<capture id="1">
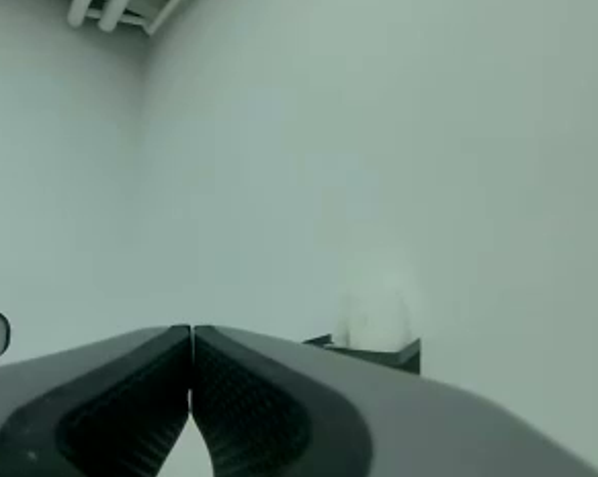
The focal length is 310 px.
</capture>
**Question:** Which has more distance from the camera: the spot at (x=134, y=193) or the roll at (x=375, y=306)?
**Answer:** the spot at (x=134, y=193)

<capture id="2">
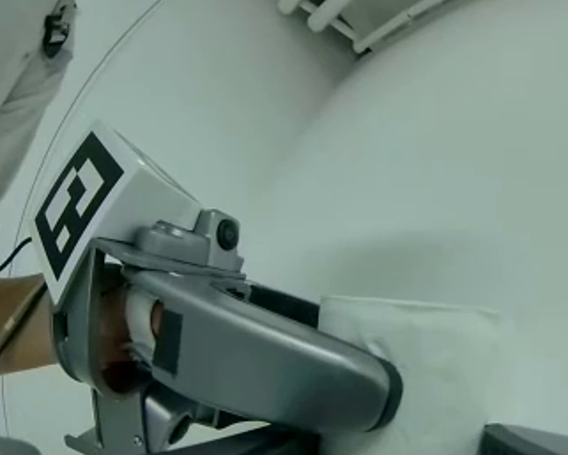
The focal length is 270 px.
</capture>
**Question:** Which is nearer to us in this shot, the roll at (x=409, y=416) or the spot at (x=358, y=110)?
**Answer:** the roll at (x=409, y=416)

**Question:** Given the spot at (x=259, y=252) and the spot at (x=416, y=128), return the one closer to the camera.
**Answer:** the spot at (x=416, y=128)

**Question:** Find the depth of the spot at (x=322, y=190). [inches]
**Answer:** 25.1in

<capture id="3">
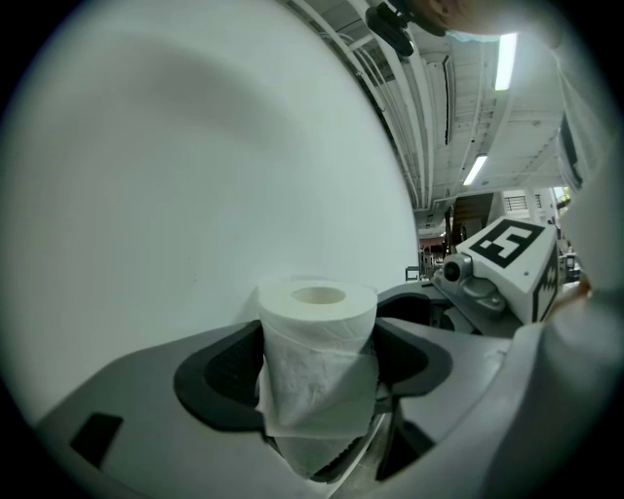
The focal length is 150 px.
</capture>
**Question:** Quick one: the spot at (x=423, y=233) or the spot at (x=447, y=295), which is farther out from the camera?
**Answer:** the spot at (x=423, y=233)

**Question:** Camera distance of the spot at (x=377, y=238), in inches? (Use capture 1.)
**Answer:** 24.5in

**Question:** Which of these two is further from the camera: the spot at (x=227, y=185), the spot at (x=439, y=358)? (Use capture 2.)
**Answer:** the spot at (x=227, y=185)

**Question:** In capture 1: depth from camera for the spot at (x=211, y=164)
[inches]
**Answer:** 37.2in

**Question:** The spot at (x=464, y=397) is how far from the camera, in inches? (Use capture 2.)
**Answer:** 2.3in

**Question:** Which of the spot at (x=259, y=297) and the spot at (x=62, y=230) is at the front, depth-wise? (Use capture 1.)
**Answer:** the spot at (x=259, y=297)

